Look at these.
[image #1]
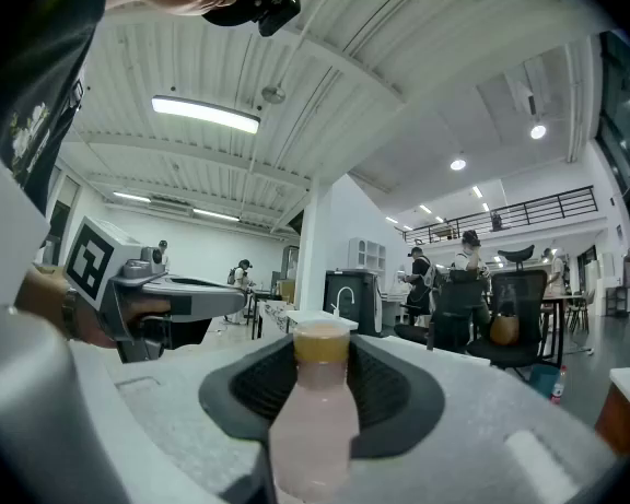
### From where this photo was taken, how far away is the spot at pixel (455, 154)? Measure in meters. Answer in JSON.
{"answer_m": 4.10}

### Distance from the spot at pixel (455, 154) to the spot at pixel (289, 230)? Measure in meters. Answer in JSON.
{"answer_m": 6.28}

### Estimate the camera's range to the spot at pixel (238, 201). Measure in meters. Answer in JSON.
{"answer_m": 3.75}

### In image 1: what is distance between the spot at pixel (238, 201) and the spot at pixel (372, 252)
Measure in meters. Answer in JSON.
{"answer_m": 3.40}

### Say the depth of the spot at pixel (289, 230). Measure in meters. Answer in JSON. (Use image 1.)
{"answer_m": 5.08}

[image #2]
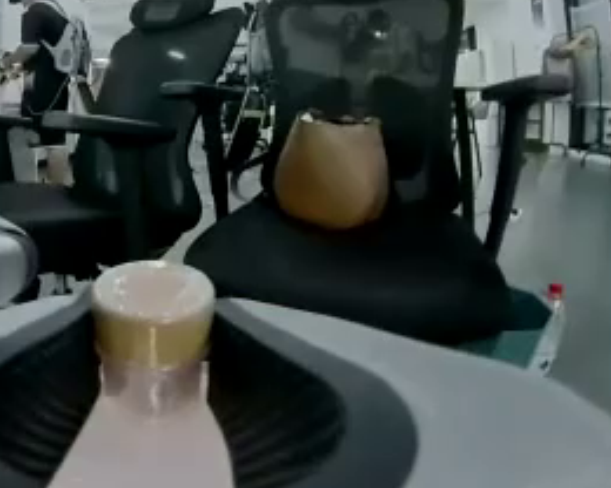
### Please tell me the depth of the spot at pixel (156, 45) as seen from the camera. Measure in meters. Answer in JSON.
{"answer_m": 0.88}

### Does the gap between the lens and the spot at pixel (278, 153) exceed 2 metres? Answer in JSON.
{"answer": false}

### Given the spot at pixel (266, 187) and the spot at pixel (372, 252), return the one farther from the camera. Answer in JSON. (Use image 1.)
{"answer": "spot at pixel (372, 252)"}

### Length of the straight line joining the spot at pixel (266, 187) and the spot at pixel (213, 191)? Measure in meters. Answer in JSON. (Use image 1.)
{"answer_m": 1.37}

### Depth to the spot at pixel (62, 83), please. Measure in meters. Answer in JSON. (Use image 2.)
{"answer_m": 1.71}

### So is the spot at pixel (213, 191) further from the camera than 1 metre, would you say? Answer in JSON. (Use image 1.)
{"answer": true}

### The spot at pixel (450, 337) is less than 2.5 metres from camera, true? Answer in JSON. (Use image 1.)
{"answer": true}

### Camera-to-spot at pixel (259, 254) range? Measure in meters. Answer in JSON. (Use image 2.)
{"answer_m": 0.64}

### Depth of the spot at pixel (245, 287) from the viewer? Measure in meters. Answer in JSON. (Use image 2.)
{"answer_m": 0.57}

